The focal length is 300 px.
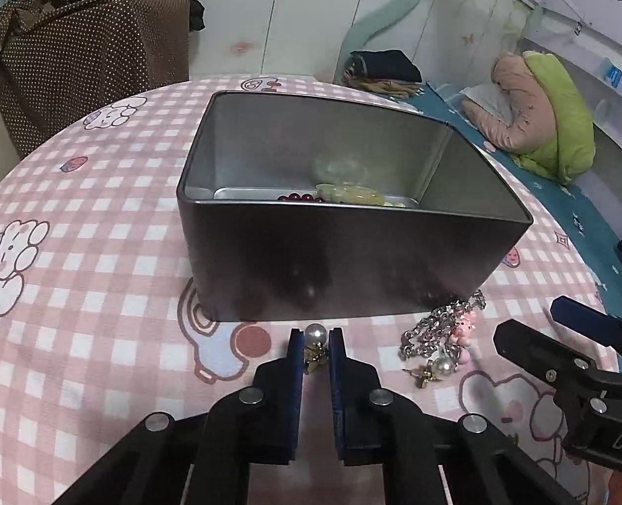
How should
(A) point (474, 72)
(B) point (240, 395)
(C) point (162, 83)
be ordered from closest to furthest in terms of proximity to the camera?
(B) point (240, 395) < (C) point (162, 83) < (A) point (474, 72)

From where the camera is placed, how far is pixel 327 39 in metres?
1.255

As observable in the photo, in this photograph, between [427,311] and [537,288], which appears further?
[537,288]

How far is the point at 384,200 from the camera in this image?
195 millimetres

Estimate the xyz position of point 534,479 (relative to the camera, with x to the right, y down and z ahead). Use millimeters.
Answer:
(49, 49, 39)

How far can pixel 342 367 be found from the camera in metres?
0.094

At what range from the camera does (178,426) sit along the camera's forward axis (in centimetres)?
6.7

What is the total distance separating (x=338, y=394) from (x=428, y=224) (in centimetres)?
6.4

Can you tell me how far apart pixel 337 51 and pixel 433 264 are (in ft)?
5.192

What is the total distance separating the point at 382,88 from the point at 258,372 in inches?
55.80

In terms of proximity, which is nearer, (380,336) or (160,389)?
(160,389)

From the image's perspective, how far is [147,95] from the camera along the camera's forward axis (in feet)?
0.949

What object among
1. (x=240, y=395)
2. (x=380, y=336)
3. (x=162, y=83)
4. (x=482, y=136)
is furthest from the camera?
(x=482, y=136)

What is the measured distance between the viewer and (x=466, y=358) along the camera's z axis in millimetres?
132

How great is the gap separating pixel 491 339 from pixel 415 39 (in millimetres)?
1722

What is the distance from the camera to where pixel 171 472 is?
5.4 centimetres

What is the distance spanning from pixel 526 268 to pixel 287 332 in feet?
0.618

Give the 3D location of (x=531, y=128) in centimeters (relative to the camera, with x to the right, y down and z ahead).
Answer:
(94.2, -54.5, 98.3)

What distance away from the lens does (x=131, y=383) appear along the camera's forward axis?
10.4 cm

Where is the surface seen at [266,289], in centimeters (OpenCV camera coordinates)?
(-1.7, 1.4, 11.7)

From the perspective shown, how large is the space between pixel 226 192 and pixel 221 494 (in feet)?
0.560

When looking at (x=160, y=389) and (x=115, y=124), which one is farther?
(x=115, y=124)

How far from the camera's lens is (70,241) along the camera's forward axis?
0.469 feet
